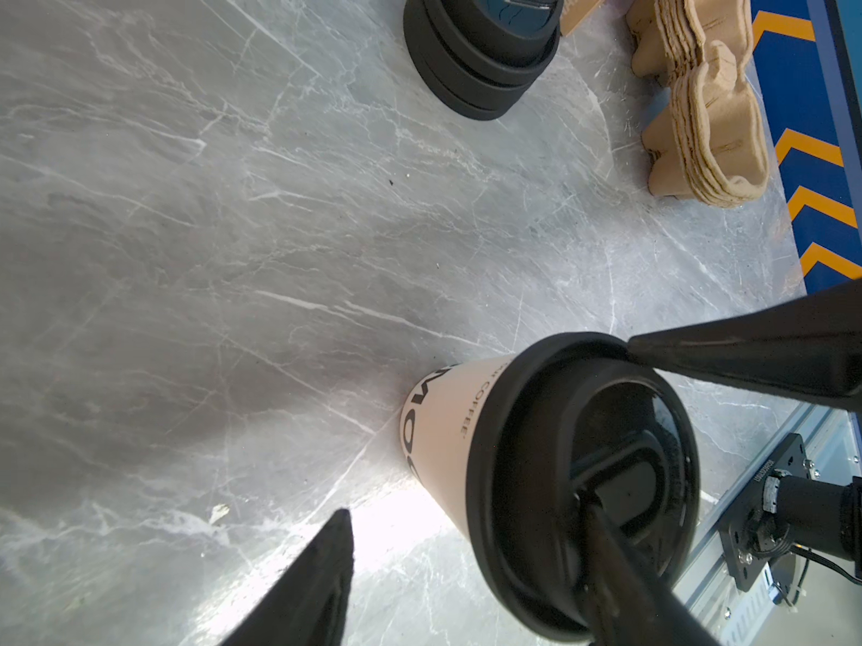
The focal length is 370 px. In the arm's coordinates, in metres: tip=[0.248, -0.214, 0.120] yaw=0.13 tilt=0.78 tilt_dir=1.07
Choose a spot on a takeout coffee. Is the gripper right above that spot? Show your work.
Takeout coffee: pixel (455, 435)
Where the gripper would land: (354, 453)
Offset right in the image ≈ 0.012 m
Offset up in the image ≈ 0.018 m
Image right, in the arm's axes = (cos(yaw), sin(yaw)) = (cos(0.13), sin(0.13)) = (0.992, 0.130)
Image up, in the arm's axes = (-sin(yaw), cos(yaw)) = (-0.130, 0.992)
Move = offset right × image right + offset up × image up = 0.012 × (0.992, 0.130) + 0.018 × (-0.130, 0.992) = (0.010, 0.019) m
New position = tip + move = (0.248, -0.214) + (0.010, 0.019) = (0.258, -0.195) m
Length of the move = √(0.010² + 0.019²) = 0.021 m
Lined up (within 0.02 m)? 0.021 ≥ 0.02, so no
